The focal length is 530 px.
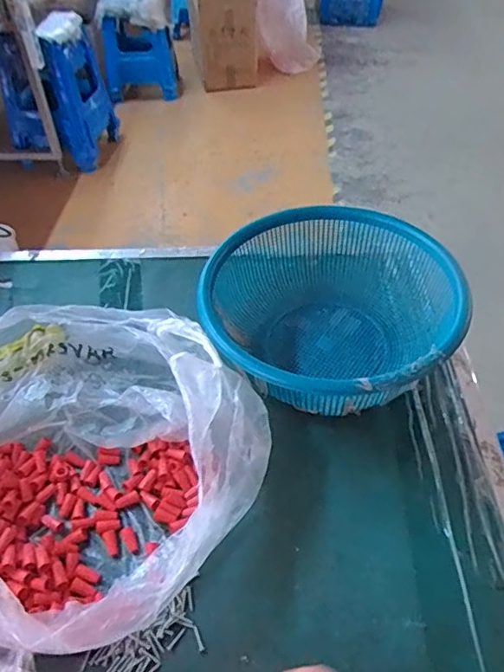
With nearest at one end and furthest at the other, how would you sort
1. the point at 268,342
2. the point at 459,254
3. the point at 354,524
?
1. the point at 354,524
2. the point at 268,342
3. the point at 459,254

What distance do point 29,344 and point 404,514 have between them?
439 millimetres

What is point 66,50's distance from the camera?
2.171 meters

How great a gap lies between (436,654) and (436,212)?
81.32 inches

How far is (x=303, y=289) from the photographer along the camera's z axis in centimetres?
70.9

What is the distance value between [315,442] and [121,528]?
0.697ft

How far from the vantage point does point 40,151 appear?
7.732ft

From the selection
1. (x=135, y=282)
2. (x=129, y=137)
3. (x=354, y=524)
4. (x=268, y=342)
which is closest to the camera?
(x=354, y=524)

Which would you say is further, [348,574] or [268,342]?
[268,342]

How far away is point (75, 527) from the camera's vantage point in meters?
0.505

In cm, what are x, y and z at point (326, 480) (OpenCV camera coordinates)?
(7.6, 14.6, 53.2)

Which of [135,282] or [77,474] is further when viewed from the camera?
[135,282]

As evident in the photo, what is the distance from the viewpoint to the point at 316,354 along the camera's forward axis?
643 millimetres

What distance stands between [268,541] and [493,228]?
6.629 feet

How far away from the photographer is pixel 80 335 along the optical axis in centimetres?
61.9

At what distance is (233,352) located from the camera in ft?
1.762

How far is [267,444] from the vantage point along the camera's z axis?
0.515m

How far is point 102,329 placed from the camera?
1.986 ft

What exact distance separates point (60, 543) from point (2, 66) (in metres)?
2.364

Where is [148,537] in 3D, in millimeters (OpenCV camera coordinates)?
(-99, 193, 503)

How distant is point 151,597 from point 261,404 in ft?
0.654

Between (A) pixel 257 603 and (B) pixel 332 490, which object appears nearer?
(A) pixel 257 603

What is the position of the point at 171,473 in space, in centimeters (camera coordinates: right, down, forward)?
(-8.1, 13.9, 53.2)
